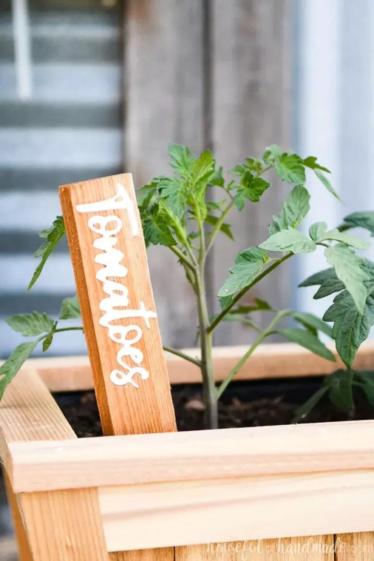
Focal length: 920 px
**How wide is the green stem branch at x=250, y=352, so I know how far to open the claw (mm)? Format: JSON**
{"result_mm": 3}

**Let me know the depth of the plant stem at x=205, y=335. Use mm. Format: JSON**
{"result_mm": 557}

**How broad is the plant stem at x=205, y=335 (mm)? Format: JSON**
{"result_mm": 7}

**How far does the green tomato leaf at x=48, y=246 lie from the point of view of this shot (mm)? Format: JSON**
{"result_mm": 501}

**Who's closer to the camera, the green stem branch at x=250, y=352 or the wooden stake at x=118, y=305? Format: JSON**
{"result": "wooden stake"}

